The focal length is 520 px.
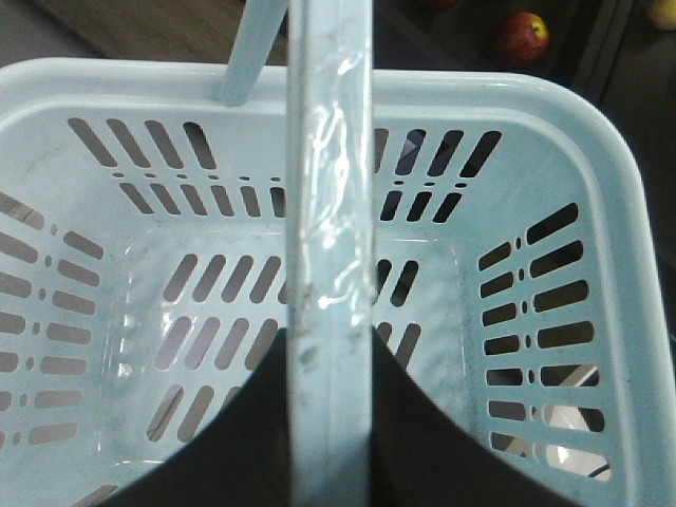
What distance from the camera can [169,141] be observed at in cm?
24.7

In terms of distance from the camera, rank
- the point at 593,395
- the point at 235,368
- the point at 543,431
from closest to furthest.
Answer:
the point at 593,395, the point at 543,431, the point at 235,368

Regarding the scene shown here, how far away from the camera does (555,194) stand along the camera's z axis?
22.2 cm

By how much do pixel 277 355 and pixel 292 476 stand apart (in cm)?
2.4

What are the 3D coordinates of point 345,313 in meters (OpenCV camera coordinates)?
(0.003, 0.013, 0.086)

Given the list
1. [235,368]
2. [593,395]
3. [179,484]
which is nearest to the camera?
[179,484]

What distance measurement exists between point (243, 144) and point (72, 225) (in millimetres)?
112

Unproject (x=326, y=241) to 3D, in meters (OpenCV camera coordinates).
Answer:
(0.000, 0.002, 0.089)

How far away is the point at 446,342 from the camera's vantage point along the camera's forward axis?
0.317 metres

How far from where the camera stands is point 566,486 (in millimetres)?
217

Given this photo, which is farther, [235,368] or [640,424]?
[235,368]

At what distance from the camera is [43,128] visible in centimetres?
22.0

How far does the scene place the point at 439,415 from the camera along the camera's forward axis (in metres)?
0.079

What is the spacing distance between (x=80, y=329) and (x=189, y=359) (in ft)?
0.206

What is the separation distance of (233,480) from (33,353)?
23.3cm

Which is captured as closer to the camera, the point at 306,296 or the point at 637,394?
the point at 306,296

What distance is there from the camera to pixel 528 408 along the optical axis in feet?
0.823

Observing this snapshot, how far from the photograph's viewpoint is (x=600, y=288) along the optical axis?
0.646ft

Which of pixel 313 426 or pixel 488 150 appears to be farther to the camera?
pixel 488 150

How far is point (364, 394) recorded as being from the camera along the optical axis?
8.0cm

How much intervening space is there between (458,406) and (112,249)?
226mm

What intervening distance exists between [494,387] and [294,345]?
234mm

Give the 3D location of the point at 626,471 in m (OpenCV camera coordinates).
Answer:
(0.103, 0.082, 0.179)
